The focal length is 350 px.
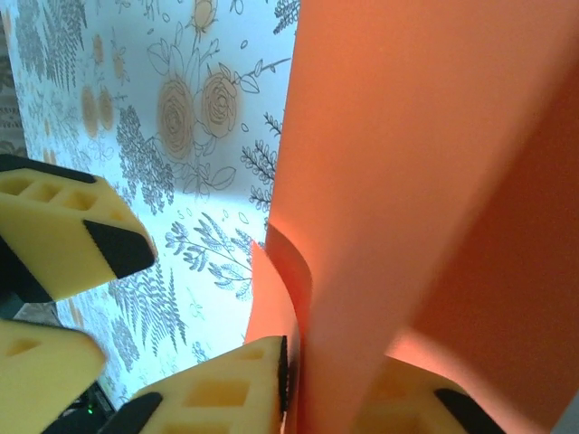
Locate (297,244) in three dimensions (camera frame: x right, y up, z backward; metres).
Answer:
(0.002, -0.010, -0.124)

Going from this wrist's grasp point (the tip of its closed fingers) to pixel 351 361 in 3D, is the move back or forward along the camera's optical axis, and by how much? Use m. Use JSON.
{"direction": "back", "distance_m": 0.019}

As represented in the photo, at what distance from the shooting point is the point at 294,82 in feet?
0.375

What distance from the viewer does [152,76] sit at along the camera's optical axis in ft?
0.615

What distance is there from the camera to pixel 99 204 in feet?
0.416

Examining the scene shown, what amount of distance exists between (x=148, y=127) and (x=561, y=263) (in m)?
0.199

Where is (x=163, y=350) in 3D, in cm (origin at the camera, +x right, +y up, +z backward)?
(-9.1, -9.4, -24.8)

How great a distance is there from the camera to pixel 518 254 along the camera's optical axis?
3.00 inches

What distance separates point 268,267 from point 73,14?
26.5cm

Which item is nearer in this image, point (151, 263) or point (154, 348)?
point (151, 263)

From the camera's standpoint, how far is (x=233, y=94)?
13.9 cm

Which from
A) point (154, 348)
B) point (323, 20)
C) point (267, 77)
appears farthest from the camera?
point (154, 348)

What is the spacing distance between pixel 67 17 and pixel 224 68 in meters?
0.227

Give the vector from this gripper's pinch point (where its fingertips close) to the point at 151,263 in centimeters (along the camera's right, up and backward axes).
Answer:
(-5.3, 1.8, -3.7)

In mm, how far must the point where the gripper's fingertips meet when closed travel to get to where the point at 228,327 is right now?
90

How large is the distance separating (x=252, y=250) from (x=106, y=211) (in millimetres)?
57

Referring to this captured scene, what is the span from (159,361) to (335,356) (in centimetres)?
22.5

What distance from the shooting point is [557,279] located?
0.236 feet

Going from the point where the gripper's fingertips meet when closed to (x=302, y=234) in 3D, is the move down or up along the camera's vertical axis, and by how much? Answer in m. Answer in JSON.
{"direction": "up", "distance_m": 0.029}

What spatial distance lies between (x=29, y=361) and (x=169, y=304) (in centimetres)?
14.3

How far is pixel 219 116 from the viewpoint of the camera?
0.149m

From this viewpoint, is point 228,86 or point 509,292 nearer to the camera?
point 509,292

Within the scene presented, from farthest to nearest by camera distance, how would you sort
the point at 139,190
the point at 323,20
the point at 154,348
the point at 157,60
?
1. the point at 154,348
2. the point at 139,190
3. the point at 157,60
4. the point at 323,20

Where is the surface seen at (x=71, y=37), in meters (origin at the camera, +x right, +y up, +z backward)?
(-0.176, 0.143, -0.279)

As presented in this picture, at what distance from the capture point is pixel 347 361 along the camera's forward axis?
0.074 metres

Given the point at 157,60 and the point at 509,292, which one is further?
the point at 157,60

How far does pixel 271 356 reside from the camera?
0.076 metres
